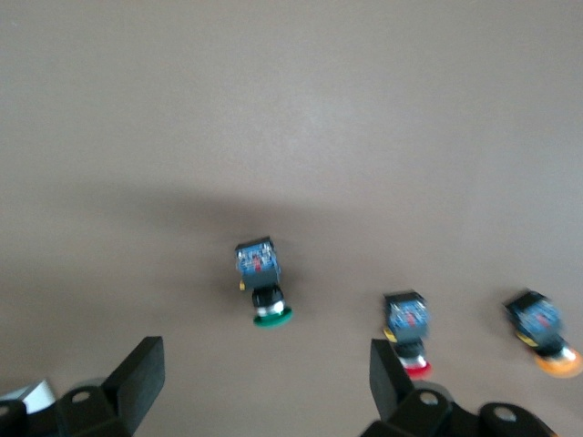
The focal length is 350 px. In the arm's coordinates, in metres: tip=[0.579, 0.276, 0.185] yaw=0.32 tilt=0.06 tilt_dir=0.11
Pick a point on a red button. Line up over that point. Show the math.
Red button: pixel (407, 332)
Where the gripper would land: (270, 263)
Gap right in the picture ≈ 0.130 m
Gap up in the picture ≈ -0.072 m
Picture right, in the arm's axes = (cos(yaw), sin(yaw)) = (cos(0.32), sin(0.32)) = (0.949, 0.315)
Picture up, in the arm's axes = (-sin(yaw), cos(yaw)) = (-0.315, 0.949)
Move = gap right × picture right + gap up × picture up = 0.130 × (0.949, 0.315) + (-0.072) × (-0.315, 0.949) = (0.146, -0.027) m
Goal = tip + move = (0.579, 0.276) + (0.146, -0.027) = (0.725, 0.249) m
Distance to move = √(0.146² + (-0.027)²) = 0.148 m
Lined up before moving (within 0.02 m)? 0.148 ≥ 0.02, so no
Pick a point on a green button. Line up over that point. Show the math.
Green button: pixel (261, 282)
Where the gripper would land: (270, 263)
Gap right in the picture ≈ -0.008 m
Gap up in the picture ≈ -0.017 m
Picture right, in the arm's axes = (cos(yaw), sin(yaw)) = (cos(0.32), sin(0.32)) = (0.949, 0.315)
Picture up, in the arm's axes = (-sin(yaw), cos(yaw)) = (-0.315, 0.949)
Move = gap right × picture right + gap up × picture up = -0.008 × (0.949, 0.315) + (-0.017) × (-0.315, 0.949) = (-0.002, -0.019) m
Goal = tip + move = (0.579, 0.276) + (-0.002, -0.019) = (0.577, 0.257) m
Distance to move = √((-0.002)² + (-0.019)²) = 0.019 m
Lined up before moving (within 0.02 m)? 0.019 < 0.02, so yes
